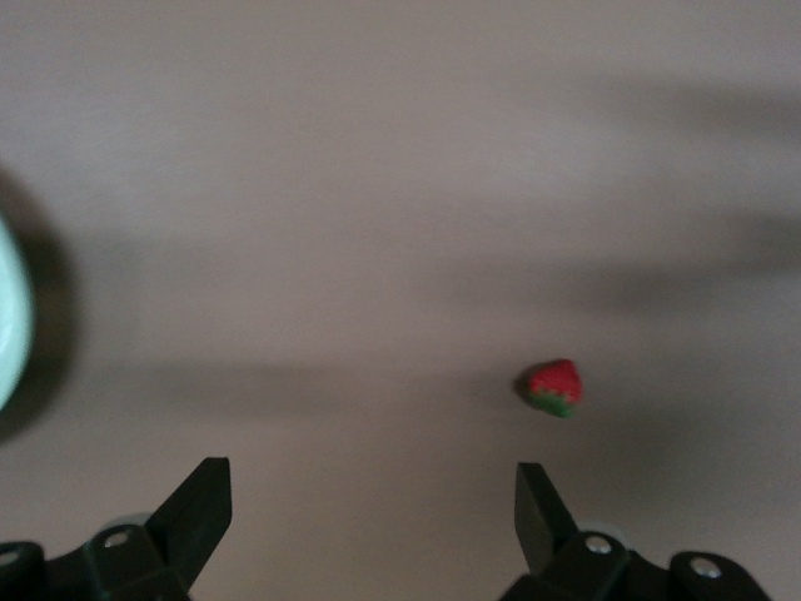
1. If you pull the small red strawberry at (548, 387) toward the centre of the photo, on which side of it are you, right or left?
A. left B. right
A
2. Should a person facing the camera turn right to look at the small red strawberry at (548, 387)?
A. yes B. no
B
